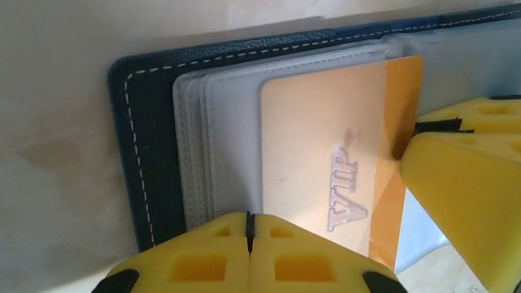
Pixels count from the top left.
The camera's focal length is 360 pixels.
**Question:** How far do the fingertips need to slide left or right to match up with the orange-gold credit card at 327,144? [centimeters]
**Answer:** right 2.1

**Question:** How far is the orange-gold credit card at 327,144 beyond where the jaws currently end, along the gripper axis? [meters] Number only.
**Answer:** 0.014

